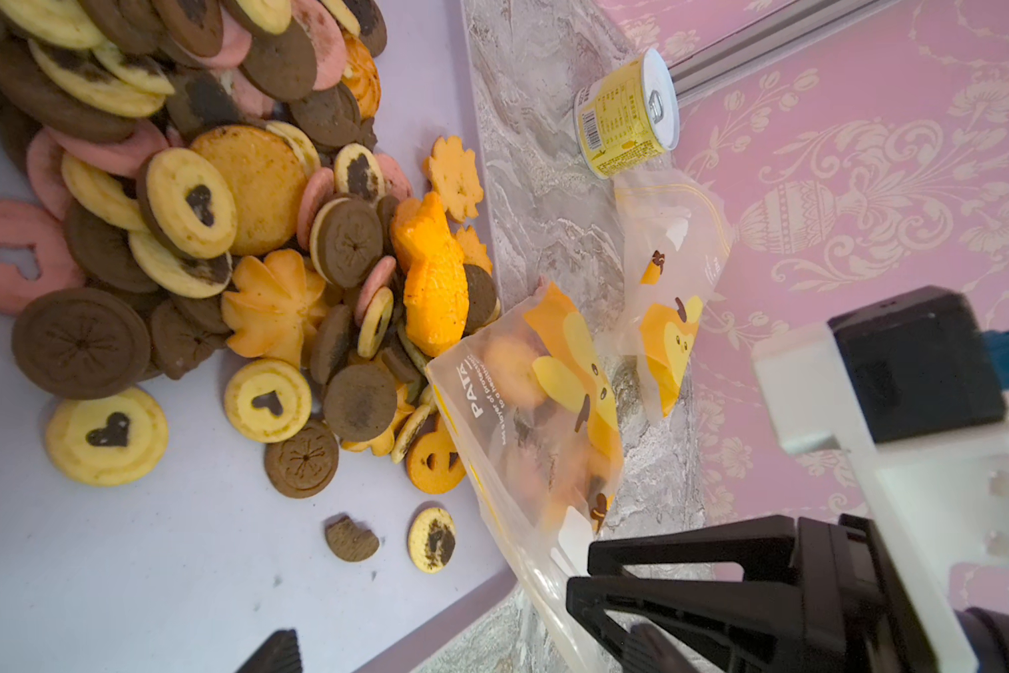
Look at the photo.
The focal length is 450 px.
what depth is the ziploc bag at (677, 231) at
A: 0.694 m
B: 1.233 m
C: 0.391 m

C

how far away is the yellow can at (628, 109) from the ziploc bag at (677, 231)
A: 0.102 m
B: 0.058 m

A

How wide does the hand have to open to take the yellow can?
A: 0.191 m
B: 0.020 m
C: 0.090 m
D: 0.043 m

C

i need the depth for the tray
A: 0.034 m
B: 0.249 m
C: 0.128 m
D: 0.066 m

C

